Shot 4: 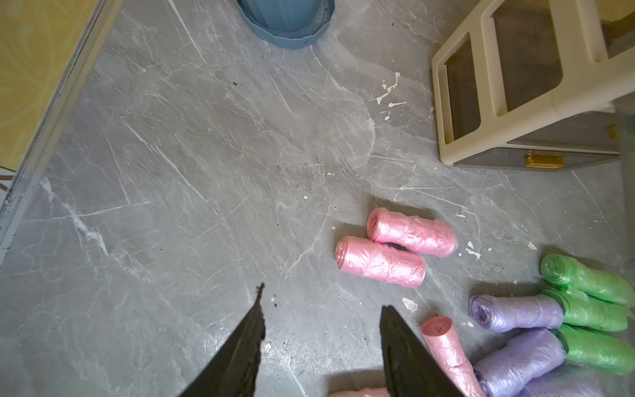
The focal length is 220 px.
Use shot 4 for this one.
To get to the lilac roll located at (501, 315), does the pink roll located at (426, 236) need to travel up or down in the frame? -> Down.
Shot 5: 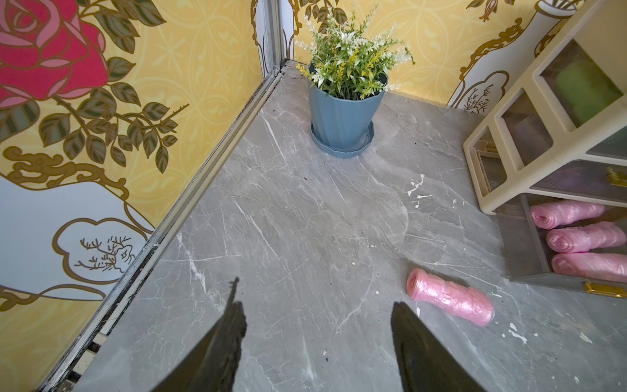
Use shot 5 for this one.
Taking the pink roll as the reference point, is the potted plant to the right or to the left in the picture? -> Left.
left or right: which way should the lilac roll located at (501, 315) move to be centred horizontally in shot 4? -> Left.
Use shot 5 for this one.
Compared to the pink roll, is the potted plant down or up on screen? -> Up.
